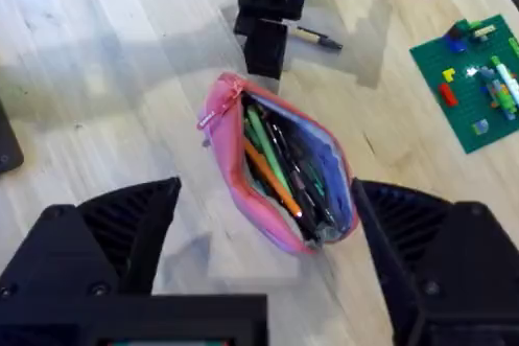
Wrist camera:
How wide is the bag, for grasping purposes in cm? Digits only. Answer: 12
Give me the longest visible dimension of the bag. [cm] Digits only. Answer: 22
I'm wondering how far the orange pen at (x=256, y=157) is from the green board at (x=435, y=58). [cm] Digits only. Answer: 30
